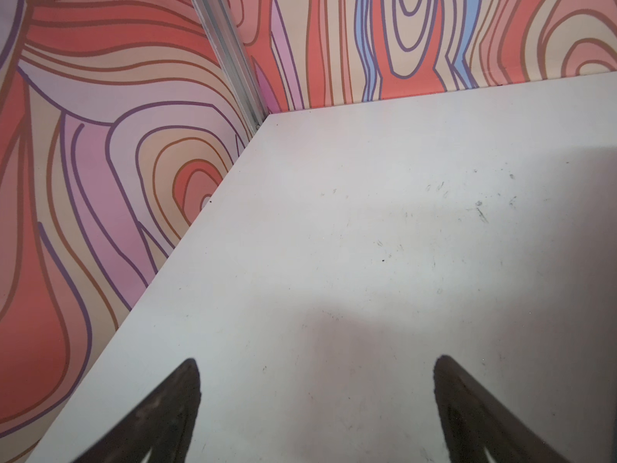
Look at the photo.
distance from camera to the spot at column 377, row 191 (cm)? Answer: 26.5
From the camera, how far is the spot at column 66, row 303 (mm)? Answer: 250
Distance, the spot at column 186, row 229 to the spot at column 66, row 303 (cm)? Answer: 13.9
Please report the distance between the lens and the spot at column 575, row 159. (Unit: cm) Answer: 22.2
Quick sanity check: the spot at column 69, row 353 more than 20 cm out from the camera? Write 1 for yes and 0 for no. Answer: 1
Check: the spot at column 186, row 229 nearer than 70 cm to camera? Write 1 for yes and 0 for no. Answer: 1
